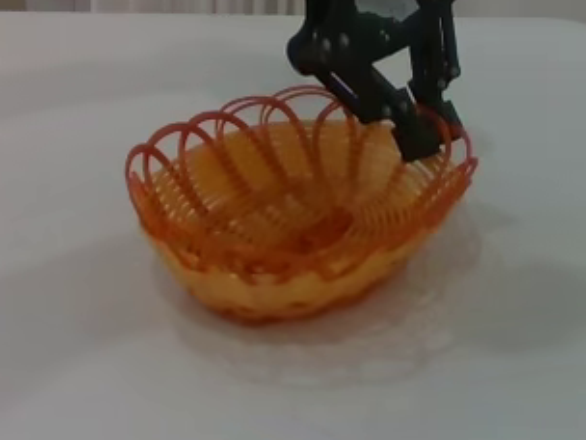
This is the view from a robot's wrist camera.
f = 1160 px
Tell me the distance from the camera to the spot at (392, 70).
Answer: 764 millimeters
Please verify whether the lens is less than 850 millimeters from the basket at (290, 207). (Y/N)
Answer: Y
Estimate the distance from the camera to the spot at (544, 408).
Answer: 425 millimeters
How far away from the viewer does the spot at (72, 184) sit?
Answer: 573 millimeters
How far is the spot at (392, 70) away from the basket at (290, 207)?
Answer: 257 millimeters
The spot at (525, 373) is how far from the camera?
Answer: 445 millimeters
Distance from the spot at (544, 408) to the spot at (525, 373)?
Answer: 23 millimeters
